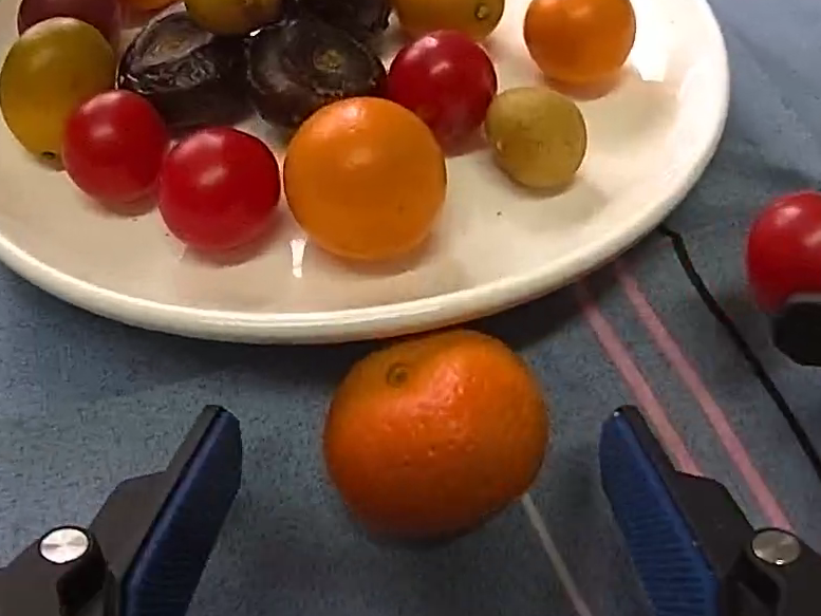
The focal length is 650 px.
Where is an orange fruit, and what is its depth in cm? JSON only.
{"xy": [436, 429], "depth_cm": 10.9}
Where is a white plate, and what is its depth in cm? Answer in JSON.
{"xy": [501, 248], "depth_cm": 16.1}
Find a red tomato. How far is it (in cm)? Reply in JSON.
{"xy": [806, 243], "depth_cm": 11.4}
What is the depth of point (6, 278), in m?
0.158
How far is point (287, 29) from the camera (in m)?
0.172
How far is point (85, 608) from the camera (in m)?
0.063
